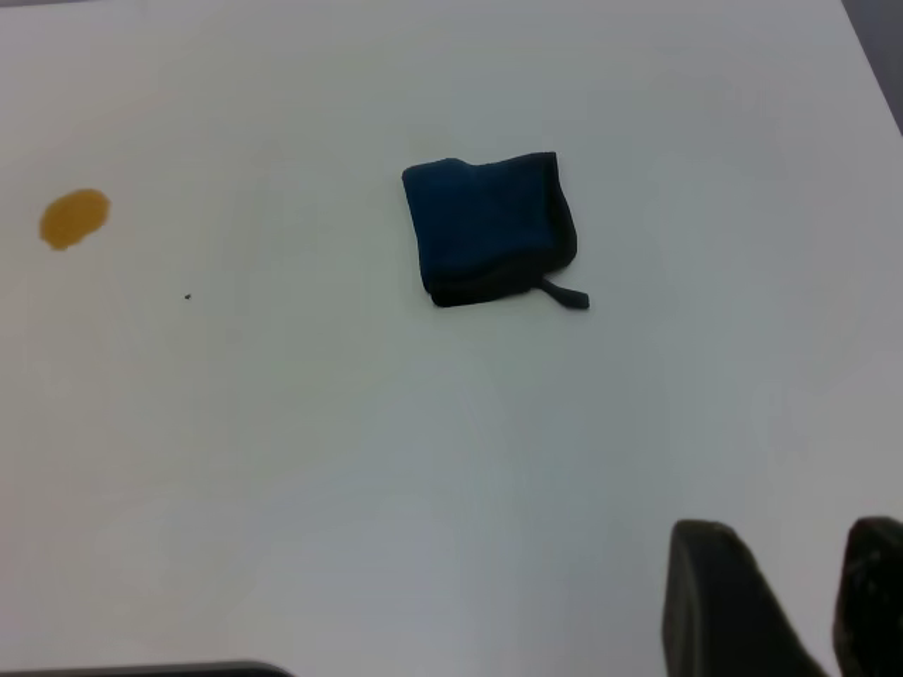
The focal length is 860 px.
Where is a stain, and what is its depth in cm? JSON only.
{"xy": [79, 212], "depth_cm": 62.7}
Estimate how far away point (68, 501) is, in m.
0.510
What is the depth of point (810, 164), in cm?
61.1
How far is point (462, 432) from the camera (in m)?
0.519
